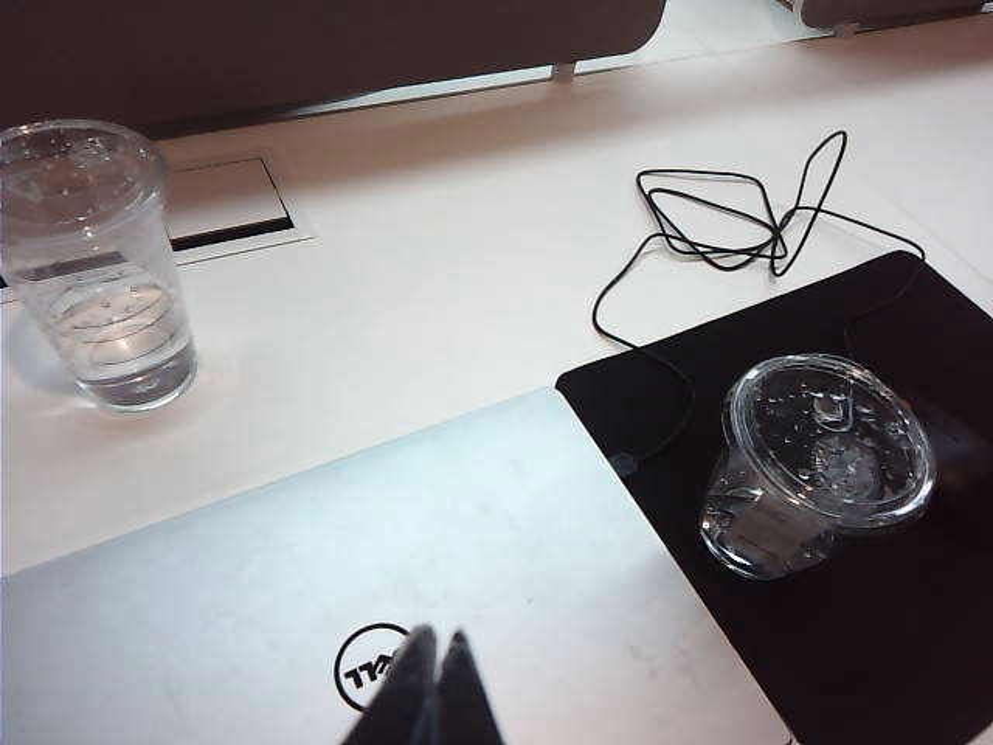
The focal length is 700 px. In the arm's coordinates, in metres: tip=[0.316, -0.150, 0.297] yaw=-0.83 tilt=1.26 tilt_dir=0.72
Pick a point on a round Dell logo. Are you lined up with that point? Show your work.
Round Dell logo: pixel (373, 671)
Going straight down, the gripper lands: below the picture
Error right in the picture ≈ -0.036 m
Error up in the picture ≈ 0.086 m
Picture right, in the arm's axes = (cos(yaw), sin(yaw)) = (cos(-0.83), sin(-0.83)) = (0.675, -0.738)
Picture up, in the arm's axes = (-sin(yaw), cos(yaw)) = (0.738, 0.675)
Move = error right × picture right + error up × picture up = -0.036 × (0.675, -0.738) + 0.086 × (0.738, 0.675) = (0.039, 0.085) m
Goal = tip + move = (0.316, -0.150) + (0.039, 0.085) = (0.355, -0.065) m
Length of the move = √(0.039² + 0.085²) = 0.094 m
Lined up (within 0.02 m)? 0.094 ≥ 0.02, so no
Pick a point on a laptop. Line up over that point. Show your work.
Laptop: pixel (357, 576)
Going straight down, the gripper lands: below the picture
Error right in the picture ≈ -0.050 m
Error up in the picture ≈ 0.132 m
Picture right, in the arm's axes = (cos(yaw), sin(yaw)) = (cos(-0.83), sin(-0.83)) = (0.675, -0.738)
Picture up, in the arm's axes = (-sin(yaw), cos(yaw)) = (0.738, 0.675)
Move = error right × picture right + error up × picture up = -0.050 × (0.675, -0.738) + 0.132 × (0.738, 0.675) = (0.064, 0.126) m
Goal = tip + move = (0.316, -0.150) + (0.064, 0.126) = (0.380, -0.024) m
Length of the move = √(0.064² + 0.126²) = 0.141 m
Lined up to begin with (within 0.02 m)? 0.141 ≥ 0.02, so no
